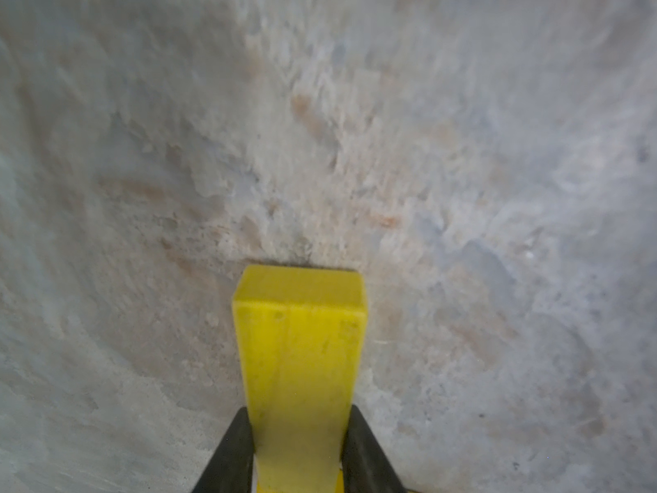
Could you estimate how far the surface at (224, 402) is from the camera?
10.2 centimetres
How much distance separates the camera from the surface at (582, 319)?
6.7 centimetres
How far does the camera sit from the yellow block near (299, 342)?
6.2 centimetres
